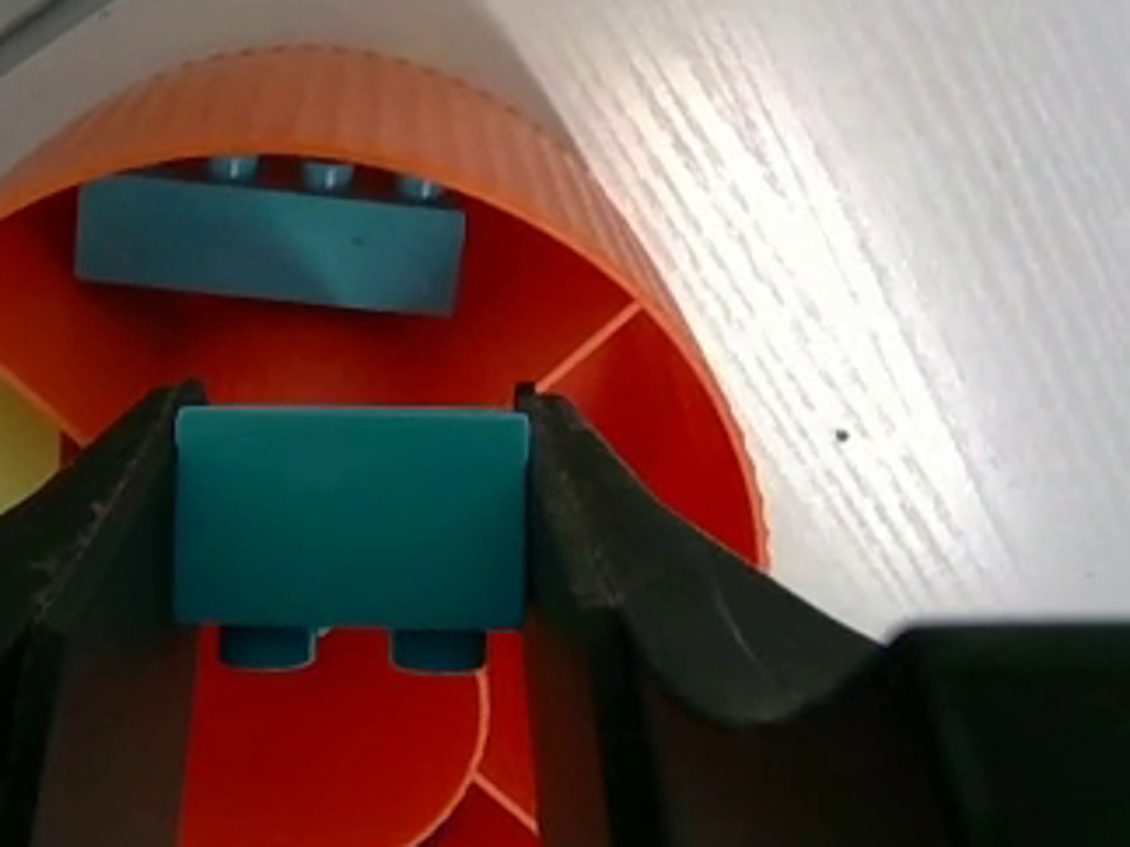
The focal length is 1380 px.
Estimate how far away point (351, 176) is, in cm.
22.8
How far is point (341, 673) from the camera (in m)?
0.222
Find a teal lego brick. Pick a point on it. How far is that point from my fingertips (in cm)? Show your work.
Where the fingertips would meet: pixel (360, 414), depth ≈ 14.9 cm
Teal lego brick: pixel (320, 519), depth ≈ 12.4 cm
Forward = object depth - fingertip depth = 12.4 - 14.9 = -2.5 cm
Right of the fingertips ≈ -0.2 cm
Down from the fingertips ≈ 0.6 cm
Straight-line distance = √(forward² + right² + down²) = √((-2.5)² + (-0.2)² + 0.6²) = 2.6 cm
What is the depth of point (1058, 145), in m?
0.283
